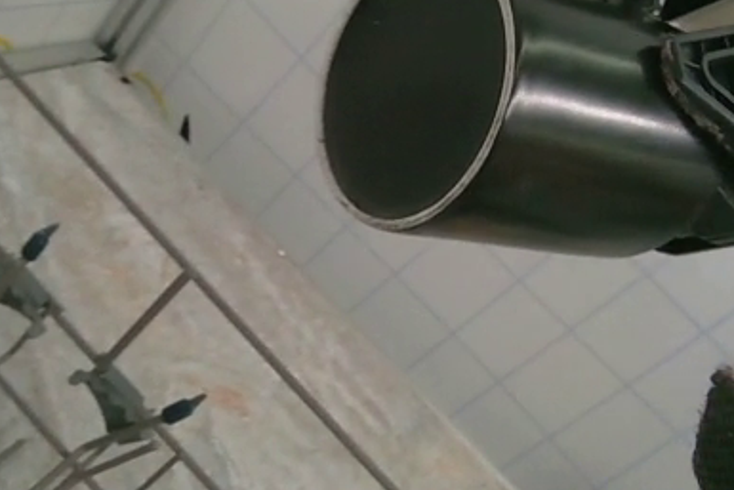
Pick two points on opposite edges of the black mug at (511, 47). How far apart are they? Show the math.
Real span ≈ 9.4 cm
Edge pixels: (330, 63), (661, 35)
Span in pixels = √((661 - 330)² + (63 - 35)²) = 332 px
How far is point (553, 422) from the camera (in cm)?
70.0
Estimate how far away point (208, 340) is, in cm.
54.0
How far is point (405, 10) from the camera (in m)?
0.201
